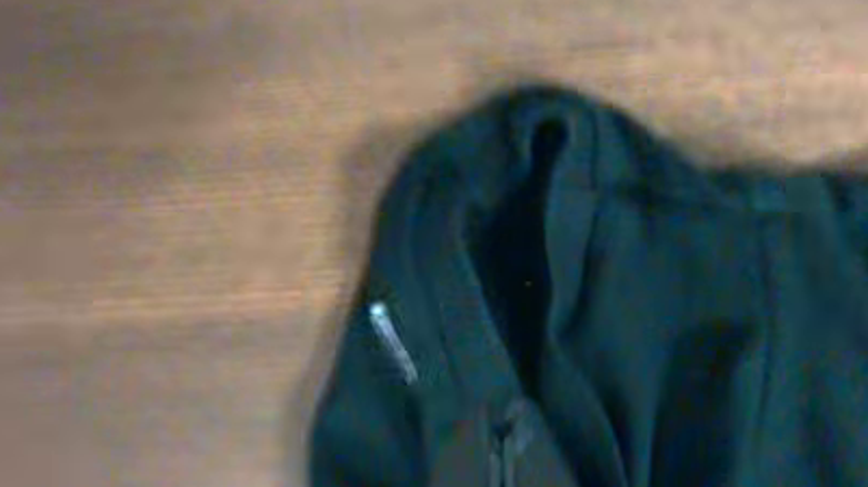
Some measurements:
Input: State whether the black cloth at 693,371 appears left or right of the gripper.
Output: right
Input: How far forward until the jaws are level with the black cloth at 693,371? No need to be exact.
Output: approx. 8 centimetres
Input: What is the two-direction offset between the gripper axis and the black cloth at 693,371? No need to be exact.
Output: right 5 centimetres / down 6 centimetres
